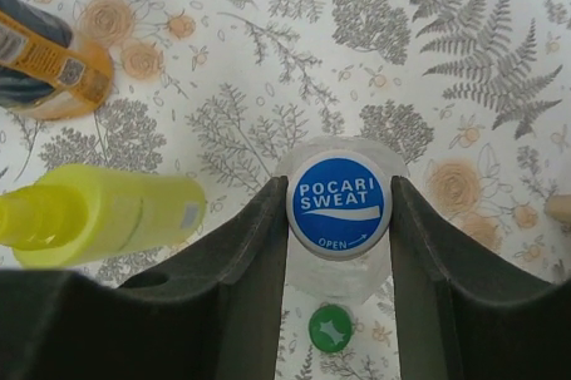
A tight bounding box around the yellow bottle at pixel [84, 213] must grow to also include the small round cap at pixel [329, 324]. Which side edge has to be pushed outward, the right or left one?
=> Right.
If the aim is to nudge the blue-topped cap at pixel [338, 198] so it ends up nearer the yellow bottle at pixel [84, 213], should the gripper contact the blue-topped cap at pixel [338, 198] on its right or left side from the camera's perspective?
=> Right.
If two balls were rolled at equal speed straight from the camera, one to the yellow bottle at pixel [84, 213] and one to the small round cap at pixel [329, 324], which object would be hit first, the yellow bottle at pixel [84, 213] or the small round cap at pixel [329, 324]?
=> The yellow bottle.
Imagine walking toward the camera from a point far beyond both objects along its line of sight. Which would you reach first, the yellow bottle at pixel [84, 213] or the small round cap at pixel [329, 324]?
=> The small round cap.
